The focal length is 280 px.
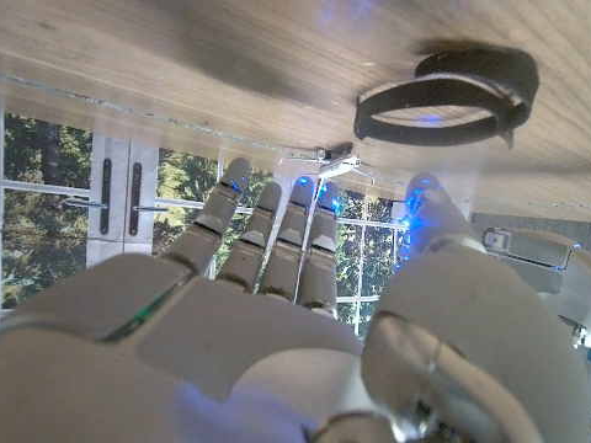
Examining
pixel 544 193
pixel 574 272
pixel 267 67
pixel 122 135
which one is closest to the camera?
pixel 267 67

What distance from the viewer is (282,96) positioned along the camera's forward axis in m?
0.185

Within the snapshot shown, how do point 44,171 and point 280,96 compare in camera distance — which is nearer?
point 280,96

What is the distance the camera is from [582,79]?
0.346 feet

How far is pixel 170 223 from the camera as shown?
1.838 feet

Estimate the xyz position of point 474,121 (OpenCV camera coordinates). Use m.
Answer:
(0.104, -0.054, 0.154)

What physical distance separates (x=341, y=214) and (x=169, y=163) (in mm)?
406

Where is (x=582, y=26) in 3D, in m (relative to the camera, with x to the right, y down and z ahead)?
(0.090, -0.057, 0.082)

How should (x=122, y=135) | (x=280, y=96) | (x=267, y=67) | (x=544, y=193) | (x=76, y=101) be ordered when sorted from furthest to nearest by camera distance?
(x=122, y=135) > (x=544, y=193) > (x=76, y=101) > (x=280, y=96) > (x=267, y=67)

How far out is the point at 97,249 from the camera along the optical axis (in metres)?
0.520

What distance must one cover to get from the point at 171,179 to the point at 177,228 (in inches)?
3.50

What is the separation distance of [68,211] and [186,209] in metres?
0.182

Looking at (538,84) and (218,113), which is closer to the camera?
(538,84)

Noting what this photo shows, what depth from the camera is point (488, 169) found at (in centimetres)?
26.6

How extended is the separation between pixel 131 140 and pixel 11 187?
0.184m

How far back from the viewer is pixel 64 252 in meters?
0.504

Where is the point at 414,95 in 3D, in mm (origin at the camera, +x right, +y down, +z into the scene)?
(57, -55, 128)

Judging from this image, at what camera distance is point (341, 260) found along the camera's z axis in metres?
0.720

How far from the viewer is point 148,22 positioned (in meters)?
0.133

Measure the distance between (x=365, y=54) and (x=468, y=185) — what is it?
329mm

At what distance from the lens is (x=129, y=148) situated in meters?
0.526

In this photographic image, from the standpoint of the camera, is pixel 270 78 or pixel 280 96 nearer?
pixel 270 78

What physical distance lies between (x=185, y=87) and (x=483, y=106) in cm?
18.6
